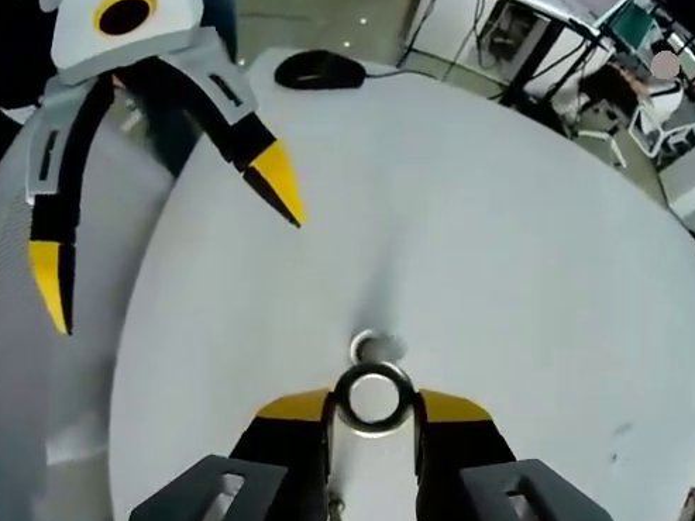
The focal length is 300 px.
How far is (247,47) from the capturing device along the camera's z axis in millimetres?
1513

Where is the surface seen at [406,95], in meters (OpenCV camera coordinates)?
(0.074, -0.214, 0.337)

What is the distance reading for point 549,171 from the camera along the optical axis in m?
0.33

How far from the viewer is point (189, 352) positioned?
21.8 cm

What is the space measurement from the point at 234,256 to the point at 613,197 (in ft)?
1.83

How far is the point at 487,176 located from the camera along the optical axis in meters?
0.31

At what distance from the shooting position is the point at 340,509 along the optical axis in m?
0.17

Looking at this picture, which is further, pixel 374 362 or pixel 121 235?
pixel 121 235

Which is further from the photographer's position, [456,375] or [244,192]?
[244,192]

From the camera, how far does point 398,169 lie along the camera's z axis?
295 mm

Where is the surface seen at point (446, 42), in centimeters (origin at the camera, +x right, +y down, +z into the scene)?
(61.2, -140.6, 146.6)

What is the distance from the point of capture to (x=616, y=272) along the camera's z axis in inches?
11.59

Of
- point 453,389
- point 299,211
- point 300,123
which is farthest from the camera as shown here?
point 300,123

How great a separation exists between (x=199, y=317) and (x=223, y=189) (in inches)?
4.88

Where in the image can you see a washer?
(341,399)

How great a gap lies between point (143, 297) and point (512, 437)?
372 millimetres

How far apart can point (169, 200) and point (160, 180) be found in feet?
0.08

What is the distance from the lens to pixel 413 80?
350mm
